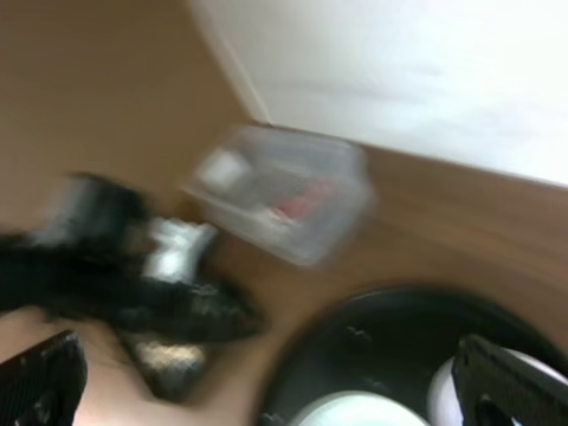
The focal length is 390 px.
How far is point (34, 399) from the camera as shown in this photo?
7.4 centimetres

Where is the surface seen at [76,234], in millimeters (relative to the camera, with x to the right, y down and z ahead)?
(-174, 18, 312)

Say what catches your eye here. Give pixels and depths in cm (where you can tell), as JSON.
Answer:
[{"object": "round tray", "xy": [408, 331], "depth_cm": 48.1}, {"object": "clear tub", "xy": [285, 194]}]

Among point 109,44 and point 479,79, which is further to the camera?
point 109,44

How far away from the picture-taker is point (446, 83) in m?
0.529

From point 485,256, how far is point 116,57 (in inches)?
28.64

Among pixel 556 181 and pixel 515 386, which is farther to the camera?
pixel 556 181

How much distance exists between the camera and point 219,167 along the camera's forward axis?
0.778m

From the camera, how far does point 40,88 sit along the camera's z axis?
66.1 centimetres

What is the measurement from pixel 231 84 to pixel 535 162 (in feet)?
2.152

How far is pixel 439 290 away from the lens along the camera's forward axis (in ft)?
1.606

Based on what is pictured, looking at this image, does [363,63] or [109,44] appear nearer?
[363,63]

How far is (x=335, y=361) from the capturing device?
0.494 metres

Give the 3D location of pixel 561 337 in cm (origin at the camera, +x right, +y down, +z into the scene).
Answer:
(29.0, 13.1, 41.5)

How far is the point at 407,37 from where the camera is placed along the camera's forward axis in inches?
20.21

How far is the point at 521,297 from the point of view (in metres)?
0.457

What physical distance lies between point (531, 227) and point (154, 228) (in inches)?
18.43

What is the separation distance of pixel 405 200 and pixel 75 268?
0.489 metres
